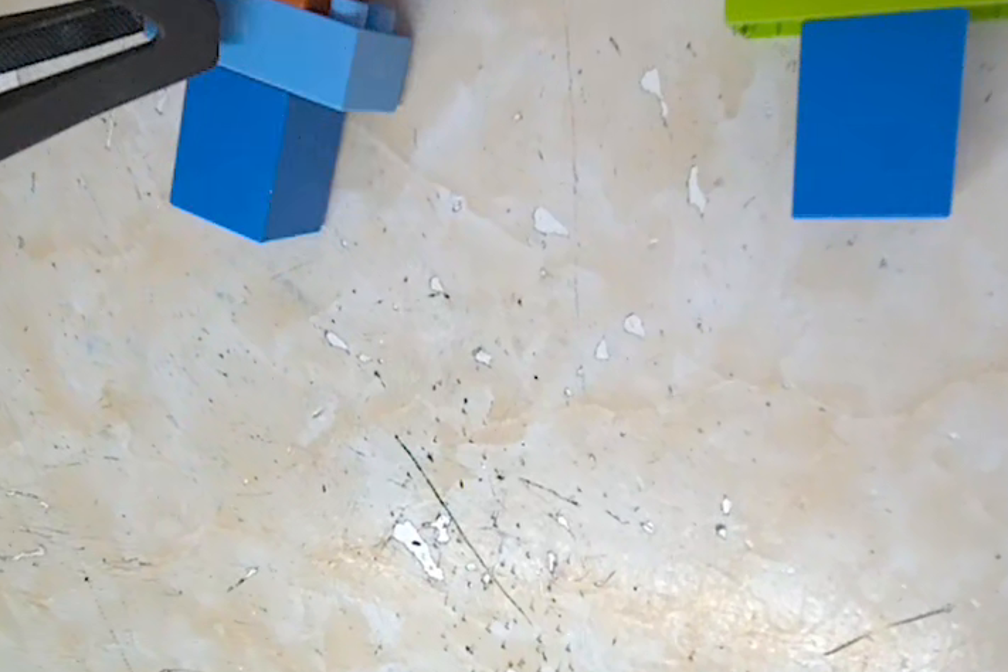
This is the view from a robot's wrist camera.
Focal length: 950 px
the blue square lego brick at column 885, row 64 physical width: 32 millimeters
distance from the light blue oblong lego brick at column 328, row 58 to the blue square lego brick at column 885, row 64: 132 millimeters
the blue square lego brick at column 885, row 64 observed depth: 196 millimeters
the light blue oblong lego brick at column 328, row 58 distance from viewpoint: 242 millimeters
